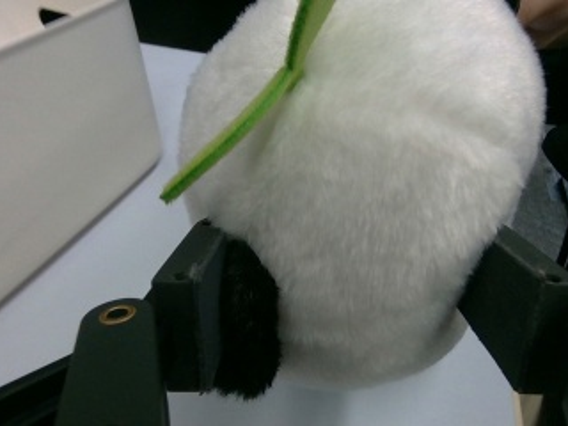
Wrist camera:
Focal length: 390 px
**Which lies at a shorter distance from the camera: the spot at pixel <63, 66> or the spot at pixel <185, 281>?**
I'd say the spot at pixel <185, 281>.

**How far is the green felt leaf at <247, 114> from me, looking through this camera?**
Close to 8 centimetres.

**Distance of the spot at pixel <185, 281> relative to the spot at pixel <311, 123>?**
Looks like 4 centimetres.

